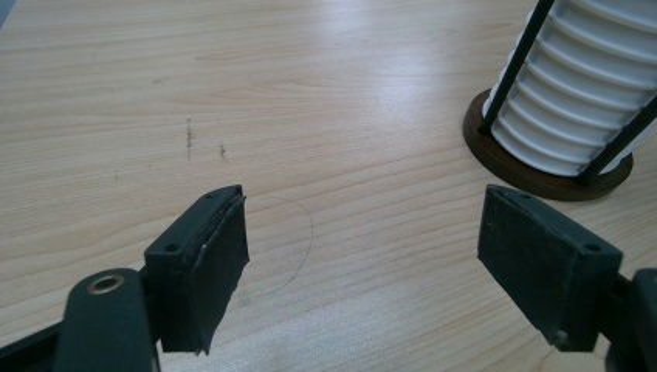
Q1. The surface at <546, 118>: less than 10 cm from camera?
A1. no

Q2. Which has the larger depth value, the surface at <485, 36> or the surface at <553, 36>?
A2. the surface at <485, 36>

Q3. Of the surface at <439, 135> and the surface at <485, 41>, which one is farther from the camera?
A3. the surface at <485, 41>

